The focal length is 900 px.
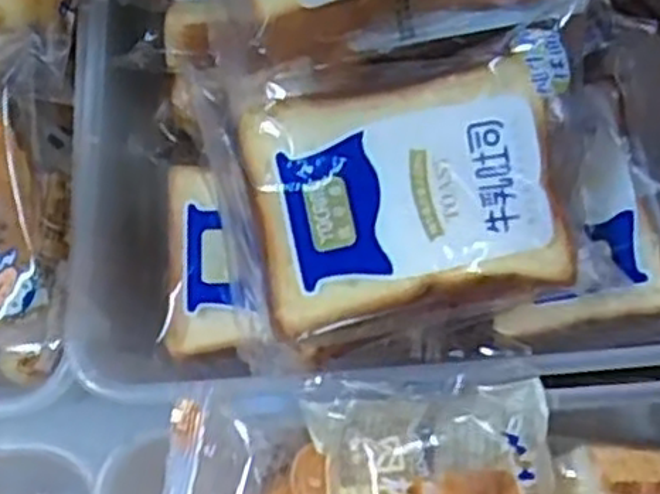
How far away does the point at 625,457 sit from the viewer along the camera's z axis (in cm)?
34.6

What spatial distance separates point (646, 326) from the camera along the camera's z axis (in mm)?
368

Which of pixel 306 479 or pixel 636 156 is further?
pixel 636 156

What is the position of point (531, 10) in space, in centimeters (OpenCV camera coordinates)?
(7.0, -8.2, 30.9)

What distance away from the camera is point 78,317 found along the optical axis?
34.9cm

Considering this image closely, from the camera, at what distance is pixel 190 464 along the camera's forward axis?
0.323 meters

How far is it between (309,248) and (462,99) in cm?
7.3

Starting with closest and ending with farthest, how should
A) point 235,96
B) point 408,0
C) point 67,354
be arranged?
point 408,0 → point 67,354 → point 235,96

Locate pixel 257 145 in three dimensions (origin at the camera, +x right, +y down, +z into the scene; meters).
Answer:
(-0.026, -0.036, 0.310)

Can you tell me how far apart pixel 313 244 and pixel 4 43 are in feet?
0.523

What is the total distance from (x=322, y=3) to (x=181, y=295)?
0.512ft

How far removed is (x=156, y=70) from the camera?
40.2 cm

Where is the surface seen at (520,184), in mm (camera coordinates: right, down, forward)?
(65, -22, 307)

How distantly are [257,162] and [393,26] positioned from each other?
0.220 ft

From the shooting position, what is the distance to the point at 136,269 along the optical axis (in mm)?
403

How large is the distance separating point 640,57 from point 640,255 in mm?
80

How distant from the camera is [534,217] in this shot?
1.016 ft

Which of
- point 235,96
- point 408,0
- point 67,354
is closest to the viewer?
point 408,0

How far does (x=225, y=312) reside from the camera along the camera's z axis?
39.0 centimetres

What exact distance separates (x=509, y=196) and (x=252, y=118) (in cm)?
9.2

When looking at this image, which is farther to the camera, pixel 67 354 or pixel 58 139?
pixel 58 139

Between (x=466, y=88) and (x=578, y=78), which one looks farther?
(x=578, y=78)

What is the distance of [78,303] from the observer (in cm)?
35.0
